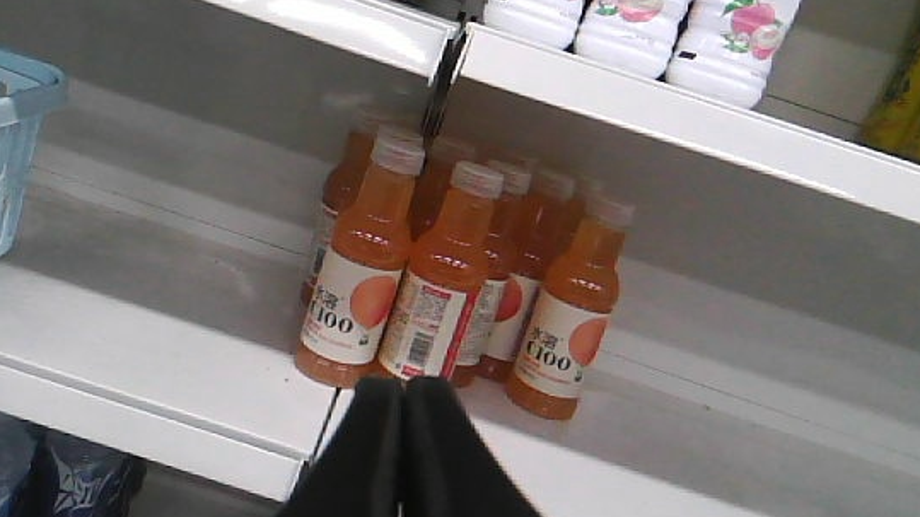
Q1. Estimate how much forward motion is left before the fingertips draw even with the shelf board at <396, 34>.
A1. 38.3 centimeters

Q2. In the end effector frame, what up/down move lines me up with the shelf board at <396, 34>?
A2. Up by 0.3 centimeters

